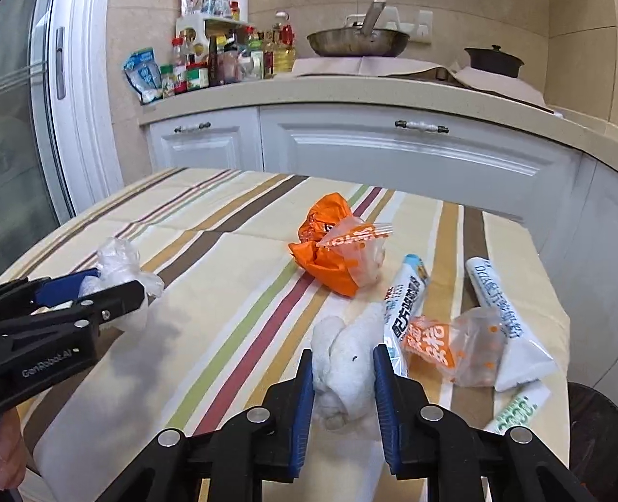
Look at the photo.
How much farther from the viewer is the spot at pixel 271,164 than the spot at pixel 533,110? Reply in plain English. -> It's 303 mm deeper.
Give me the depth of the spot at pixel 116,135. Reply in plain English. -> The camera is 700 mm from the spot at pixel 116,135.
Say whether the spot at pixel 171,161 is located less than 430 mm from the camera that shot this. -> no
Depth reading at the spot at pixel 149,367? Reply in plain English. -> 185 mm, roughly.
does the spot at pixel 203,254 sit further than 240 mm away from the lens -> yes
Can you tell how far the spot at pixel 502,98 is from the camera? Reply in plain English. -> 480 mm or so.
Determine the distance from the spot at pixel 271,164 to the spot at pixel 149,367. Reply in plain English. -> It's about 649 mm.
